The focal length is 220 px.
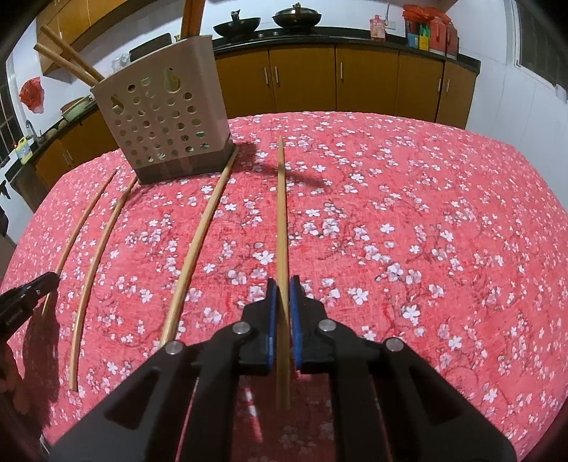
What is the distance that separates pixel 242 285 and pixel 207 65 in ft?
0.625

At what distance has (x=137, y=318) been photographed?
121 millimetres

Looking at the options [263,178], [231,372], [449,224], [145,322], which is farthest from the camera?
[263,178]

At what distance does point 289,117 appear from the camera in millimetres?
298

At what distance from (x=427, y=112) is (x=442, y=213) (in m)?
1.576

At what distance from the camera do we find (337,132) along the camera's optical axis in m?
0.258

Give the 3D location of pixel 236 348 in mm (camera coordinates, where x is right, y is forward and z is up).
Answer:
(-17, 69, -42)

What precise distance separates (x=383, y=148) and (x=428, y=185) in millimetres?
76

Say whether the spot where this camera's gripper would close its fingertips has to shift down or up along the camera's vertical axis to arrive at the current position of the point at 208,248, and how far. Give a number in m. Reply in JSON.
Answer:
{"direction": "up", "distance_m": 0.024}

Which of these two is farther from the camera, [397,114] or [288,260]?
[397,114]

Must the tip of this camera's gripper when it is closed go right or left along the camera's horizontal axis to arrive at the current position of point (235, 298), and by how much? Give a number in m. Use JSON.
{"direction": "left", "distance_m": 0.030}

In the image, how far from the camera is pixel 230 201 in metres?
0.187

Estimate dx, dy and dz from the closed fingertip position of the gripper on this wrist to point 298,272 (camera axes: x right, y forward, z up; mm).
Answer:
(9, 8, 11)

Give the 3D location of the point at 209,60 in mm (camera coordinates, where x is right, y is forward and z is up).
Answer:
(-69, 149, 160)

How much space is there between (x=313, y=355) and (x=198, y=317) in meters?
0.084

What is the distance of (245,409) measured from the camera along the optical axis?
0.085 m

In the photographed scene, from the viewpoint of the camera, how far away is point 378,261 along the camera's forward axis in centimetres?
13.5

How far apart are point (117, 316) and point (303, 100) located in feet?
4.507

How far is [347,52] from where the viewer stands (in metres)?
0.898

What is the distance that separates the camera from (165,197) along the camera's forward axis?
20.4 cm

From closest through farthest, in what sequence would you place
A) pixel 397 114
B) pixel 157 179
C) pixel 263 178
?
pixel 263 178
pixel 157 179
pixel 397 114

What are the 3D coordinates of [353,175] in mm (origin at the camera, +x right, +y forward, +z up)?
(67, 197, 54)

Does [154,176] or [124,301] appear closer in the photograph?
[124,301]

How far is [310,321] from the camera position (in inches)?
3.33

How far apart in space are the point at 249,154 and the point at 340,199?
4.77 inches

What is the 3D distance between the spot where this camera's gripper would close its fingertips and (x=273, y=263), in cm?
2.2

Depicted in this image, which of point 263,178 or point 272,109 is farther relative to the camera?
point 272,109
